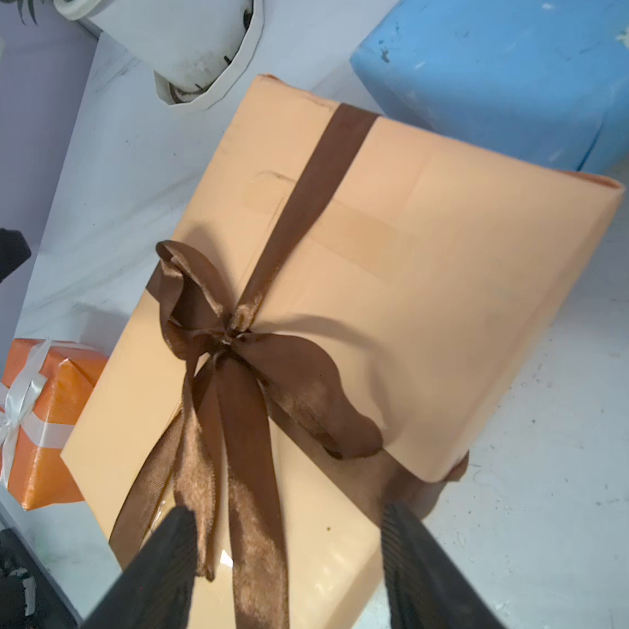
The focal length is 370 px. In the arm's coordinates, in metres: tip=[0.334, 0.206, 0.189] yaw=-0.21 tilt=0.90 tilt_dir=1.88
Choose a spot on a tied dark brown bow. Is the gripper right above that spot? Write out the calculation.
Tied dark brown bow: pixel (236, 338)
Where the gripper would land: (351, 499)
Error right in the image ~ -0.044 m
Error up in the image ~ 0.056 m
Image right, in the arm's axes = (cos(yaw), sin(yaw)) = (cos(-0.21), sin(-0.21)) = (0.978, -0.208)
Image up, in the arm's axes = (-sin(yaw), cos(yaw)) = (0.208, 0.978)
Move = error right * image right + error up * image up = -0.044 * (0.978, -0.208) + 0.056 * (0.208, 0.978) = (-0.031, 0.064) m
Target = tip + move = (0.334, 0.206) + (-0.031, 0.064) = (0.303, 0.270) m
Length of the move = sqrt((-0.031)**2 + 0.064**2) = 0.071 m
Lined up (within 0.02 m)? 0.071 >= 0.02, so no
